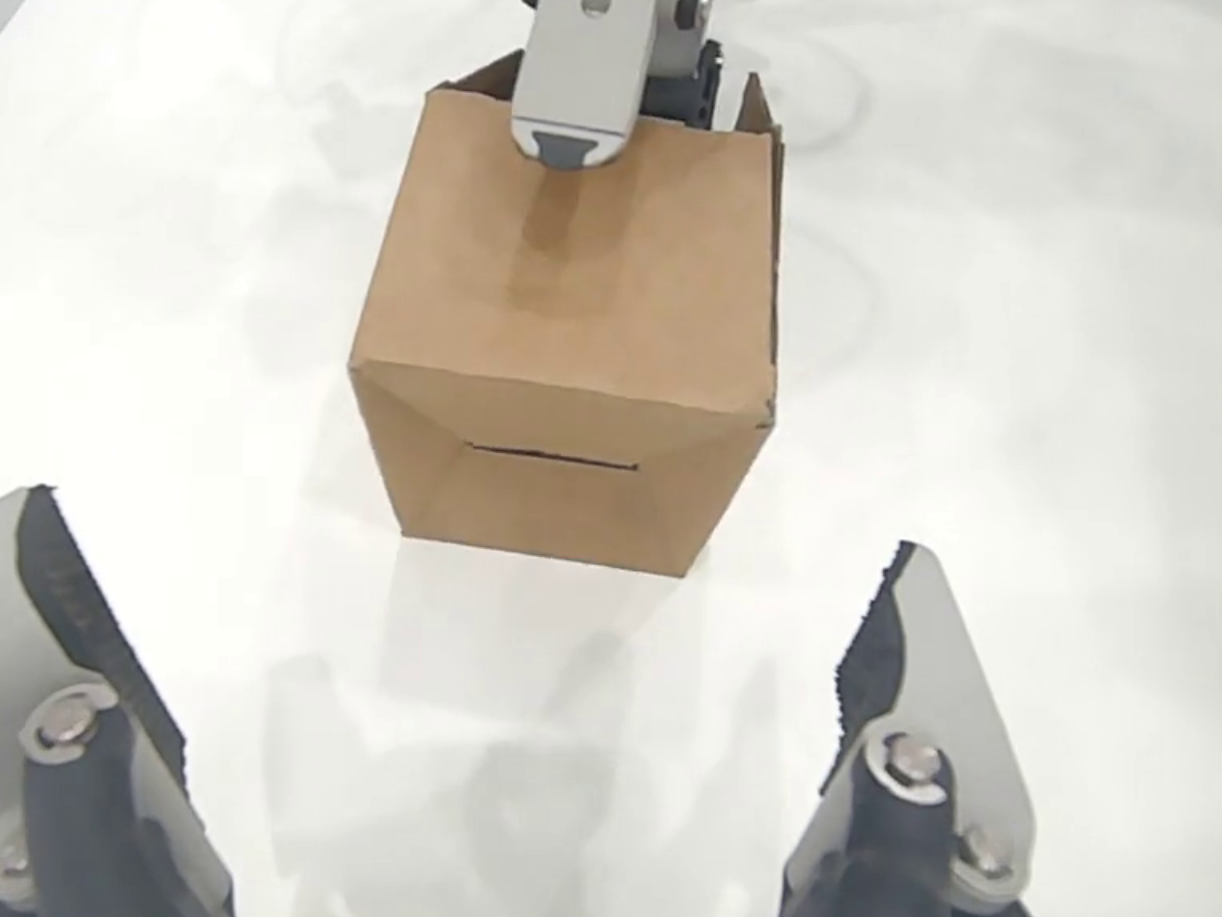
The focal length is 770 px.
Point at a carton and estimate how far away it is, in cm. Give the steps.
Position in the image: (578, 330)
Opposite edges: (364, 307), (775, 333)
Apparent size = √((775 − 364)² + (333 − 307)²) = 412 px
Real size ≈ 8.2 cm
Distance = focal length × real size ÷ apparent size = 770 × 8.2 ÷ 412 = 15.3 cm
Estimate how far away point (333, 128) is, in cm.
28.6
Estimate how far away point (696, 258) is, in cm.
15.7
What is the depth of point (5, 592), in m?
0.081
